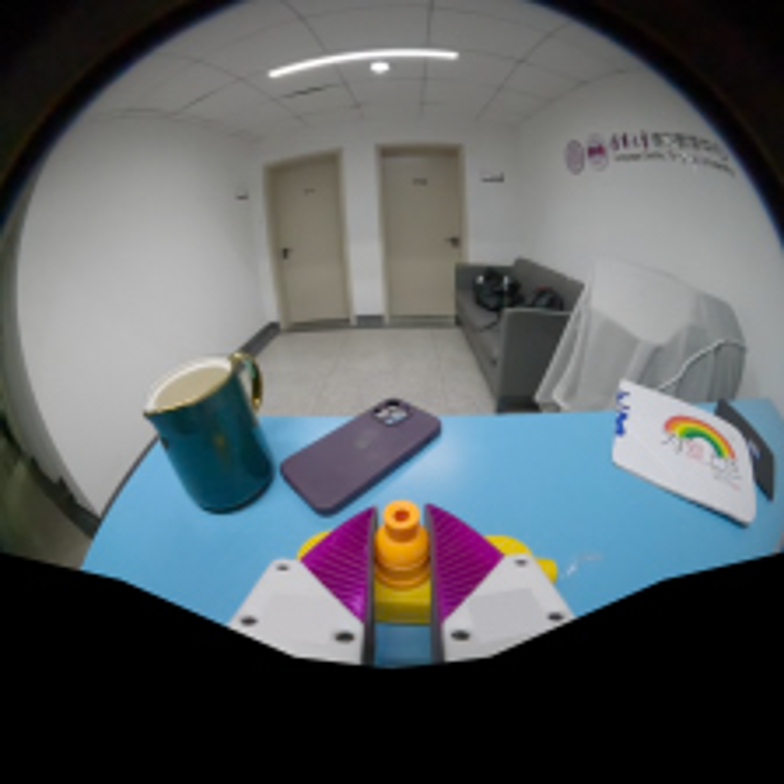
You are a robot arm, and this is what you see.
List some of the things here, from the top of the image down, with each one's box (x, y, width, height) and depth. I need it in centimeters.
- beige door: [382, 147, 84, 171]; 276.0 cm
- beige door: [270, 154, 80, 172]; 279.8 cm
- gray sofa: [455, 259, 129, 154]; 153.8 cm
- black bag: [472, 270, 53, 45]; 234.7 cm
- black bag: [525, 287, 39, 25]; 184.9 cm
- dark green mug: [144, 354, 129, 157]; 19.5 cm
- purple smartphone: [280, 399, 161, 115]; 26.9 cm
- yellow plastic base: [298, 532, 258, 94]; 14.1 cm

